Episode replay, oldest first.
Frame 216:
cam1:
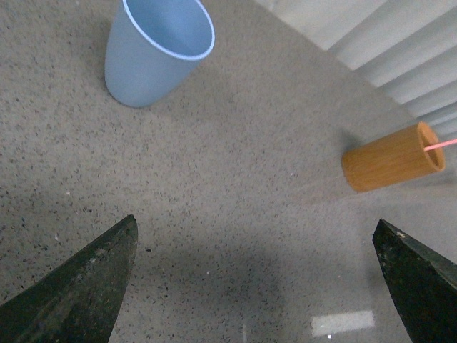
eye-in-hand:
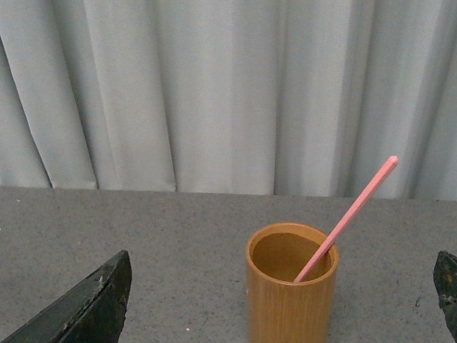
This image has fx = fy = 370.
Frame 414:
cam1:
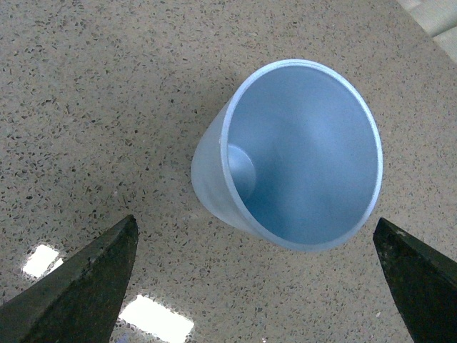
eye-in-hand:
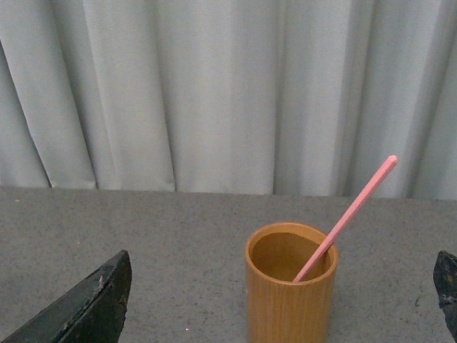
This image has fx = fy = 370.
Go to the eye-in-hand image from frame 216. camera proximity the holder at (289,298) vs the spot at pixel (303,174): The holder at (289,298)
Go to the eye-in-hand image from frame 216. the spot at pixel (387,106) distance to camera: 23 inches
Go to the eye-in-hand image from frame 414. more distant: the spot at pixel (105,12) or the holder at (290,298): The spot at pixel (105,12)
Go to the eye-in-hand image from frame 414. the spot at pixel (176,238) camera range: 21 inches
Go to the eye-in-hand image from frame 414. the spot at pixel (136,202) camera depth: 25 inches
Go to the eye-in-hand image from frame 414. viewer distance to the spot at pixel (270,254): 14 inches
